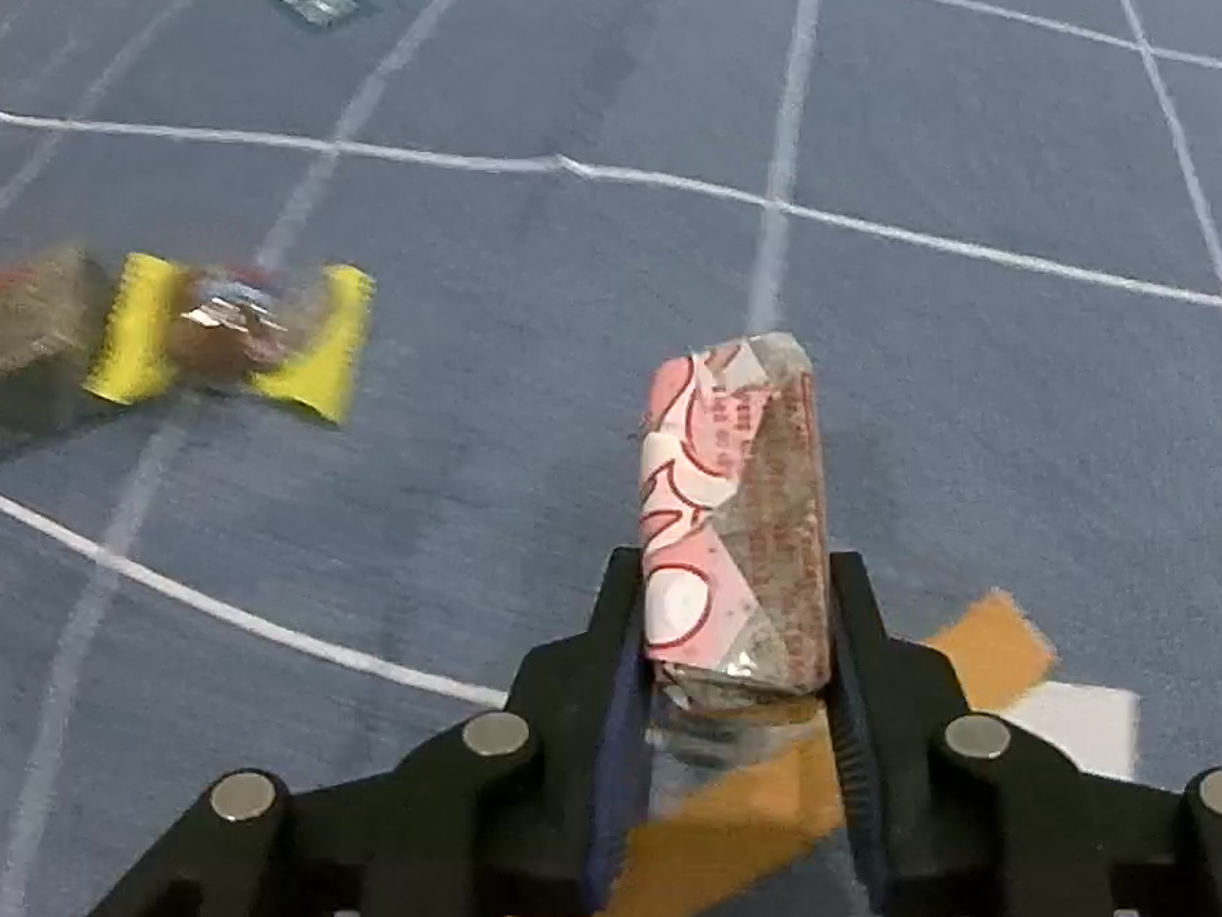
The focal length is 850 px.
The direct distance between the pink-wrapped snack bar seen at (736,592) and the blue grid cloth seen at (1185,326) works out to 15 centimeters.
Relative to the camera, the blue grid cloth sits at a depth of 19 centimeters.
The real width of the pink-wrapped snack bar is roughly 2 centimeters.
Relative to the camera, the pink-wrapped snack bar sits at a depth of 10 centimeters.
